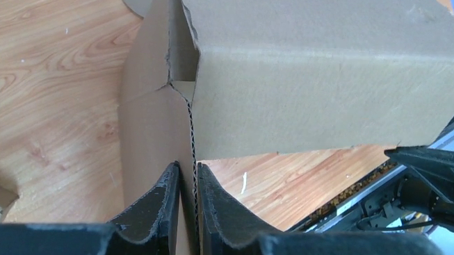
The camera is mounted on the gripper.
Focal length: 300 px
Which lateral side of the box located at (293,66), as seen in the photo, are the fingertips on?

left

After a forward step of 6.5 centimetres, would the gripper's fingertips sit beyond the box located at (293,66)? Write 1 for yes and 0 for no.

1

